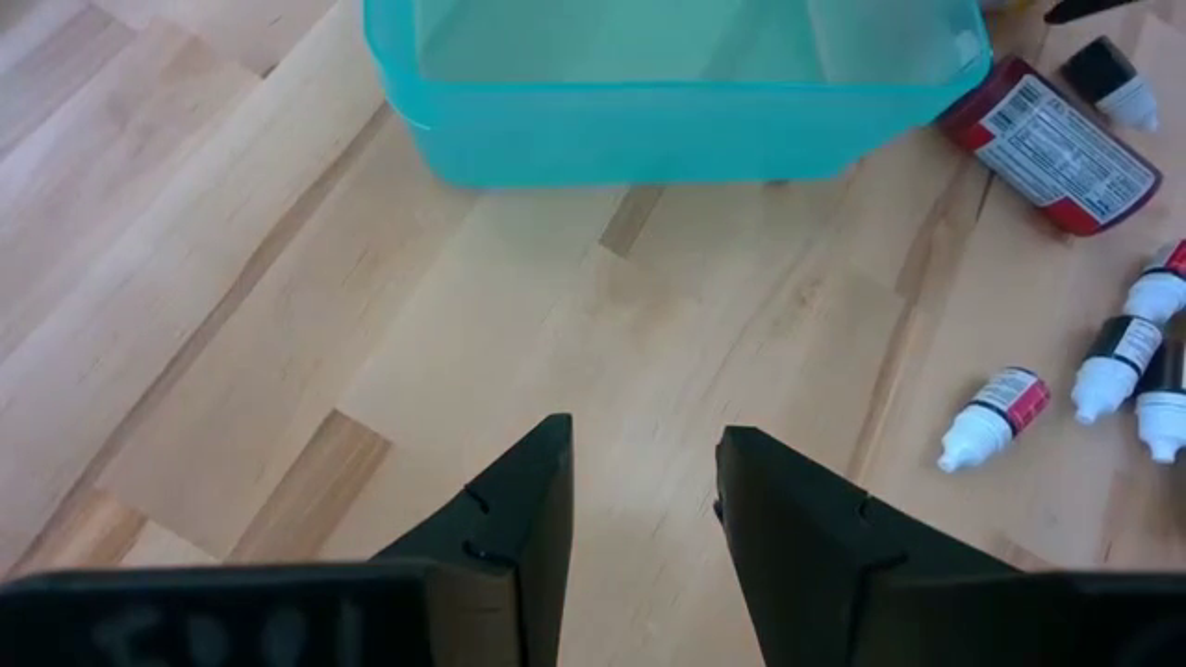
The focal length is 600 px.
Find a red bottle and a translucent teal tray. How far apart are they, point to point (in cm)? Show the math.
Red bottle: at (1014, 123), depth ≈ 23.4 cm
Translucent teal tray: at (553, 91), depth ≈ 16.3 cm
Offset across the image ≈ 17.7 cm
Depth offset = 23.4 - 16.3 = 7.1 cm
Straight-line distance = sqrt(offset across the image^2 + depth offset^2) = sqrt(17.7^2 + 7.1^2) = 19.1 cm
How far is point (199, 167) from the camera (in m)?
0.20
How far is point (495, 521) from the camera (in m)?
0.07
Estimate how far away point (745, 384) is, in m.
0.22
